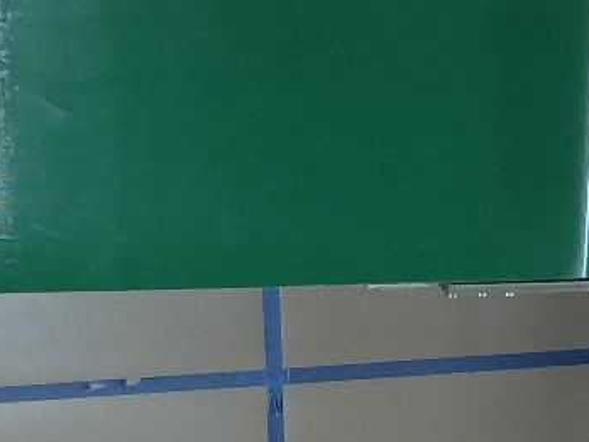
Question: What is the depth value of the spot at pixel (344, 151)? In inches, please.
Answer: That's 14.7 inches.

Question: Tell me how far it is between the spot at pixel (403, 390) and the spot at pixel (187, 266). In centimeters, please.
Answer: ~17.1 centimeters

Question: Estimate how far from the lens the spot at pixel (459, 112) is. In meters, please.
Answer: Depth: 0.372 meters.

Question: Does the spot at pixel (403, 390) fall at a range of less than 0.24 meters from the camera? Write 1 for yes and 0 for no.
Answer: 0

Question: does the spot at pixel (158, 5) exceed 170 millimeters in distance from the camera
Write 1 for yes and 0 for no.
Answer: 1

